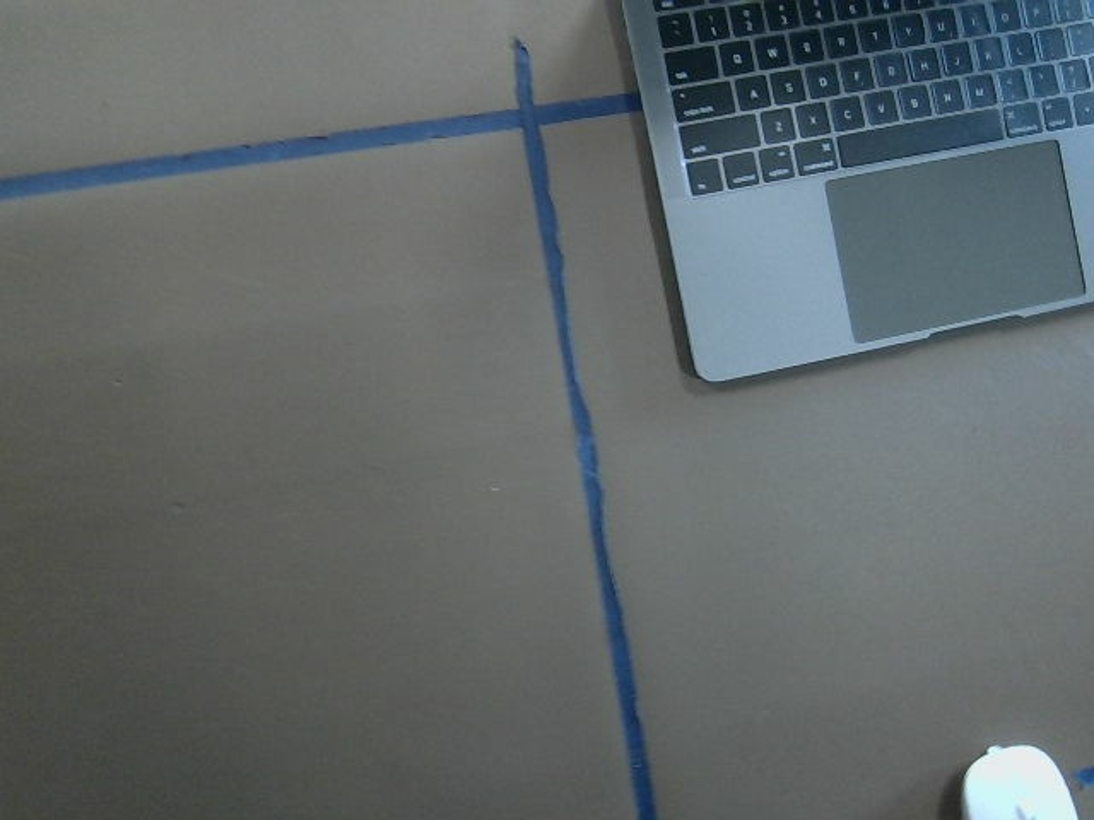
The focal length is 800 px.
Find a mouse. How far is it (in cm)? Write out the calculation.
Location: (1016, 784)
Edge pixels: (964, 782), (1065, 782)
Span in pixels = 1065 − 964 = 101 px
True span ≈ 5.3 cm
Distance from the camera = focal length × true span ÷ span in pixels = 800 × 5.3 ÷ 101 = 42.0 cm
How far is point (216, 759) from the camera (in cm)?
37.5
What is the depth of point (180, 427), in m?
0.37
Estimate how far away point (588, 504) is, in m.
0.40
